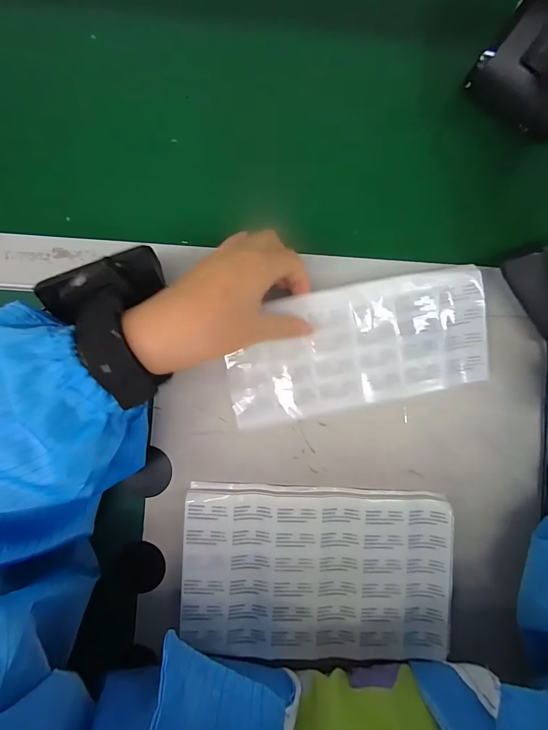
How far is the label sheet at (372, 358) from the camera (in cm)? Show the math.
Opposite edges: (225, 369), (486, 316)
Real size ≈ 19.7 cm
Apparent size = √((486 − 225)² + (369 − 316)²) = 266 px
Focal length ≈ 350 px
Depth = focal length × real size ÷ apparent size = 350 × 19.7 ÷ 266 = 25.9 cm
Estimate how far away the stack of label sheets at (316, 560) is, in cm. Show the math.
Opposite edges: (182, 569), (453, 581)
Real size ≈ 20.1 cm
Apparent size = √((453 − 182)² + (581 − 569)²) = 271 px
Depth = focal length × real size ÷ apparent size = 350 × 20.1 ÷ 271 = 26.0 cm
